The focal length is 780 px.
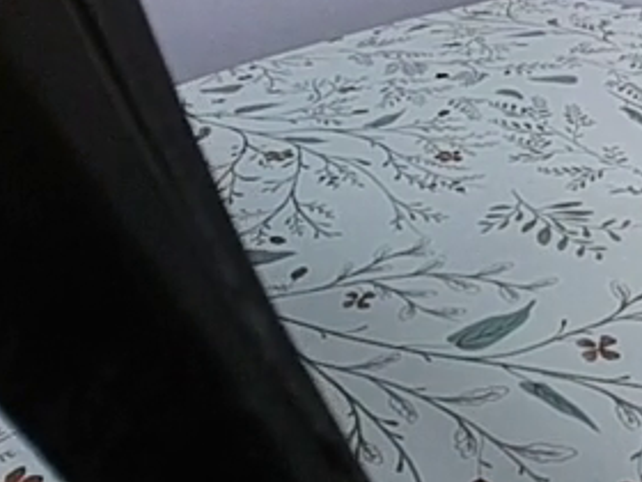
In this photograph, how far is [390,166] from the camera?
37.9cm

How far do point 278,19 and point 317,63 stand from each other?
0.10 metres

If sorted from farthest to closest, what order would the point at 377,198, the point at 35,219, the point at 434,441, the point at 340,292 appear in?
the point at 377,198 → the point at 340,292 → the point at 434,441 → the point at 35,219

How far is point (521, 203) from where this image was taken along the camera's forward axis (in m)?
0.32

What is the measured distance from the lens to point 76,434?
0.110 ft

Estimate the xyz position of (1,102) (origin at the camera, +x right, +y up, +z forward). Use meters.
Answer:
(-0.013, 0.006, 0.030)

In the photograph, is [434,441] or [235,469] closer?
[235,469]

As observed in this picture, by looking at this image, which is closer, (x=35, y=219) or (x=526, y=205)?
(x=35, y=219)

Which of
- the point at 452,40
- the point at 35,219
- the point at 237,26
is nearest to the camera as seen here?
the point at 35,219

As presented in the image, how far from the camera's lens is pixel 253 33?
25.32 inches

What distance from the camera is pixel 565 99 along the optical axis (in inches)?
17.04

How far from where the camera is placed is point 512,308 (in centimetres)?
25.6

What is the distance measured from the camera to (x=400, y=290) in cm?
27.9

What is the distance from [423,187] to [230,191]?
94mm

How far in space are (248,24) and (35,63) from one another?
2.071ft

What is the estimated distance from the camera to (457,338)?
0.810 feet

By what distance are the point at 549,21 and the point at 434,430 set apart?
1.552 feet

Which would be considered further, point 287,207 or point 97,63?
point 287,207

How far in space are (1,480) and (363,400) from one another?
0.12 meters

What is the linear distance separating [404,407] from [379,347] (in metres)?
0.03

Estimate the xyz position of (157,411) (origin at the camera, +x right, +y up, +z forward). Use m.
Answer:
(-0.007, -0.007, 0.034)

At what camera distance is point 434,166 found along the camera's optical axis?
1.219 ft

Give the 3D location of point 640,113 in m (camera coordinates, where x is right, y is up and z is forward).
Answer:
(0.173, 0.072, 0.401)
